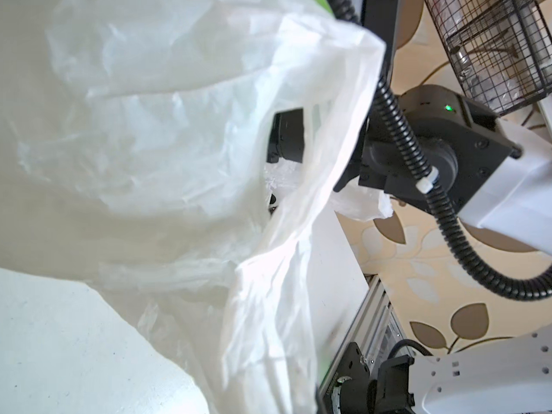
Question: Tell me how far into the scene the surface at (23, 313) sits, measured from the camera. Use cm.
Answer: 23.6 cm.

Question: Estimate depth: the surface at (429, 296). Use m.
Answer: 0.653 m.

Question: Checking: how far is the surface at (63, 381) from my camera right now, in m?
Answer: 0.239 m.

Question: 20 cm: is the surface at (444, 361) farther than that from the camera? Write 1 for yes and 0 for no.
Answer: 1

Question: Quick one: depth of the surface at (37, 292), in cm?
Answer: 24.6 cm.

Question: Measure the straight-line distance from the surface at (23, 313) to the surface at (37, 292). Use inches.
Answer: 0.6 in.

